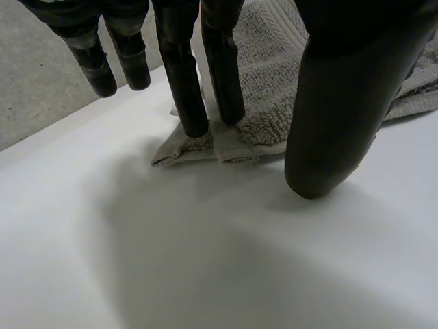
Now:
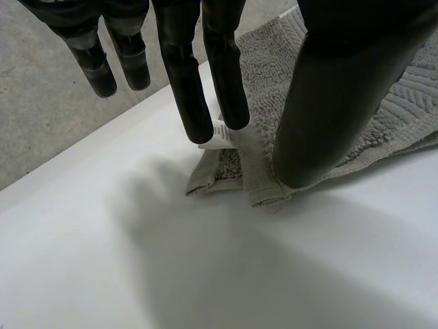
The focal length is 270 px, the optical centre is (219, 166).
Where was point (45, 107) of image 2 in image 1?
[8, 90]
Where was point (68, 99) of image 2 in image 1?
[34, 82]
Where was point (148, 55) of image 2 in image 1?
hidden
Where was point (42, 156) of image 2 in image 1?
[3, 142]
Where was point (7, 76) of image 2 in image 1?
out of view
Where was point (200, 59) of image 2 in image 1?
hidden
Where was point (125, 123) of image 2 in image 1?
[96, 110]
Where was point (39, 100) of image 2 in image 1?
[1, 81]
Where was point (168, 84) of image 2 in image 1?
hidden
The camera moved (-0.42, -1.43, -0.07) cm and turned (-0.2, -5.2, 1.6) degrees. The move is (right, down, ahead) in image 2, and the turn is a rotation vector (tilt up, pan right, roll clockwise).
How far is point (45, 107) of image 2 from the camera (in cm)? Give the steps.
In image 1: (8, 90)
Lens distortion: small
Without the rotation = (8, 90) rotated by (0.2, 5.2, -1.6) degrees = (43, 99)
Parallax in y = 99 - 107 = -8 px, too small to triangulate
Depth by eye ~ 44.9 cm
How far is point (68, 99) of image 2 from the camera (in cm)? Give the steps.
In image 1: (34, 82)
Lens distortion: small
Without the rotation = (34, 82) rotated by (0.2, 5.2, -1.6) degrees = (66, 90)
Parallax in y = 90 - 99 = -9 px, too small to triangulate
Depth by eye ~ 46.5 cm
